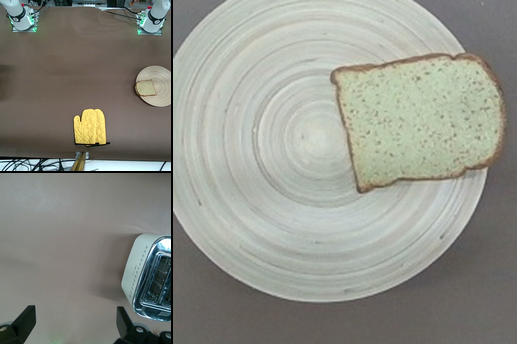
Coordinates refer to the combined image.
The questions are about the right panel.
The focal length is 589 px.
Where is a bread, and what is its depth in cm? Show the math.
Location: (421, 119)
Edges: (345, 130), (503, 106)
Apparent span = sqrt((503 - 345)^2 + (130 - 106)^2) = 160 px
Real span: about 14.0 cm
Depth = focal length * real span / apparent span = 589 * 14.0 / 160 = 51.5 cm
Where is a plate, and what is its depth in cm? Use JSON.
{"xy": [263, 144], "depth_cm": 55.1}
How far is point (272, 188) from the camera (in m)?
0.556
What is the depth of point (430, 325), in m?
0.589
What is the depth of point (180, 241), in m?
0.576
